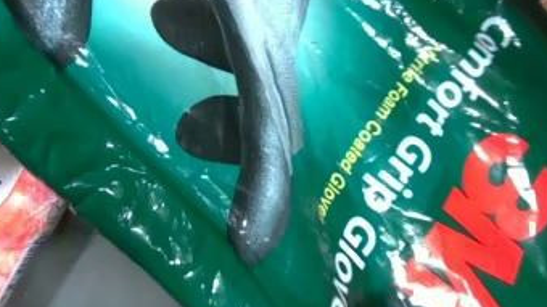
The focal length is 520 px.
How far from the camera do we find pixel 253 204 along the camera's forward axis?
0.105 m

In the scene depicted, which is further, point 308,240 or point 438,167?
point 438,167

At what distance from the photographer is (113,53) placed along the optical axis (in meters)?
0.092

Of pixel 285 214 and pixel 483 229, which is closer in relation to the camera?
pixel 285 214

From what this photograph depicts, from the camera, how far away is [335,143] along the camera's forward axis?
0.133 meters

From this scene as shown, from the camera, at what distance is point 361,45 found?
0.139 metres

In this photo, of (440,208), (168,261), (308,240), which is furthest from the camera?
(440,208)

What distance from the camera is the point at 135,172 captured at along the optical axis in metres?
0.090

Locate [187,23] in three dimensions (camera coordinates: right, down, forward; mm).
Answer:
(-16, -25, 102)

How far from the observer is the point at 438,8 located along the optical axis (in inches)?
5.85

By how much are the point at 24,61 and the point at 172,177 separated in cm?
3.0

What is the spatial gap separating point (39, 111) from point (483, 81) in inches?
4.65

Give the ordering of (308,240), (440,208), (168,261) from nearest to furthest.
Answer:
(168,261), (308,240), (440,208)

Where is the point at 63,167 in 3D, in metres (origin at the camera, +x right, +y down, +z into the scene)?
(-0.033, 0.002, 0.084)

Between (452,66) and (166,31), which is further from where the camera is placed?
(452,66)

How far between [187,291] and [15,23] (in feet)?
0.171

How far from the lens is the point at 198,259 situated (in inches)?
3.72

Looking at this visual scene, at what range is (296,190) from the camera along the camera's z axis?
116mm

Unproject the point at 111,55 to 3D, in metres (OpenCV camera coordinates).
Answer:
(-0.028, -0.017, 0.091)

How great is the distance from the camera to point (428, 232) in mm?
136

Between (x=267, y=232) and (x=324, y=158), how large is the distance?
0.103 ft

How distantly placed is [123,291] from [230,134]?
0.103 metres

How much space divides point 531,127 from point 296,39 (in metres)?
0.075
